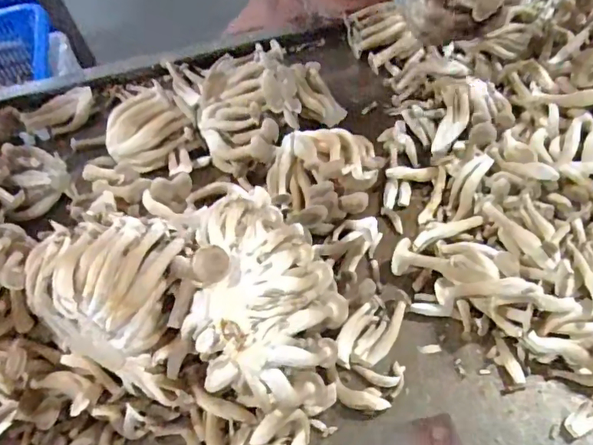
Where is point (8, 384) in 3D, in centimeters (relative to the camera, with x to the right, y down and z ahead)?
(-30.2, 17.0, 54.9)

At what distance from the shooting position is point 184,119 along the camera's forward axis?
0.71 meters

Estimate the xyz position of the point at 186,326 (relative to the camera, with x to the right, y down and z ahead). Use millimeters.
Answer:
(-103, 97, 481)

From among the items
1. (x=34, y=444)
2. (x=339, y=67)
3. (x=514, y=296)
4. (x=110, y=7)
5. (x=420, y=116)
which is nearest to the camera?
(x=514, y=296)

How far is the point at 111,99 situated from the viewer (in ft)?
2.76

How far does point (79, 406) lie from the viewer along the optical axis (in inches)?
19.71

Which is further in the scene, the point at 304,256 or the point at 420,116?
the point at 420,116

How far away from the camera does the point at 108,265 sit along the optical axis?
45.5 cm

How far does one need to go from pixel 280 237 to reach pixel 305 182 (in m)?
0.14

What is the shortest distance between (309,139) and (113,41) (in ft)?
3.22

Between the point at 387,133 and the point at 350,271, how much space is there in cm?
24.5

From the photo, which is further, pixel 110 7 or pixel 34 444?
pixel 110 7

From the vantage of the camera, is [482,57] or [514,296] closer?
[514,296]

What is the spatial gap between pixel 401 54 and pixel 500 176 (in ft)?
0.90

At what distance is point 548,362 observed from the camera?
0.53 meters

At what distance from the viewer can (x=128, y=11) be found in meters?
1.32

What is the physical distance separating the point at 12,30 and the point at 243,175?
100.8 cm

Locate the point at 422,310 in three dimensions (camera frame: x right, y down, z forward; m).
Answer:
(0.141, 0.098, 0.564)

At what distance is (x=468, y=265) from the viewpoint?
544 millimetres

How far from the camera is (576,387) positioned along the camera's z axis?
51.4 cm

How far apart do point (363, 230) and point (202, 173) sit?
0.849 feet

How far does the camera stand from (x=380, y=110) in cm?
76.6

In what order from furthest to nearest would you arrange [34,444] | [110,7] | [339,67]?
1. [110,7]
2. [339,67]
3. [34,444]
